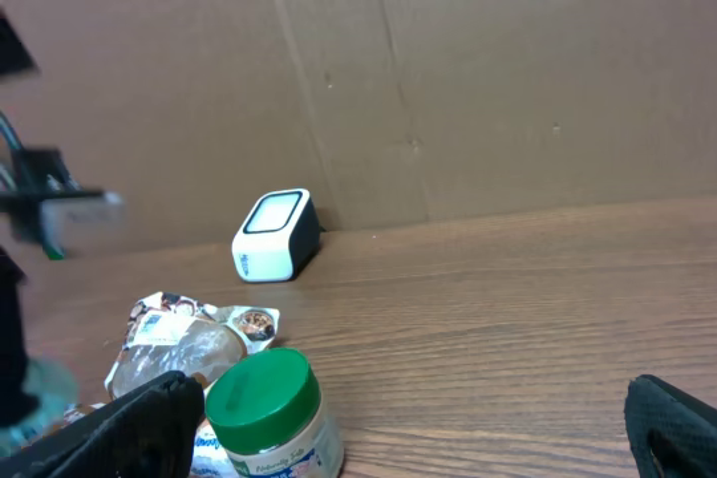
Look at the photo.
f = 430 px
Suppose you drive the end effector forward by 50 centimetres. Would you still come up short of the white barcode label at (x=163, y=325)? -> No
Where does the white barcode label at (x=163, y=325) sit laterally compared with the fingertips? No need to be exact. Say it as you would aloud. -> Left by twenty-five centimetres
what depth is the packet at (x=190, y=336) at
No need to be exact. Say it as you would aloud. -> Forty centimetres
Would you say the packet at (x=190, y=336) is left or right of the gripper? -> Left
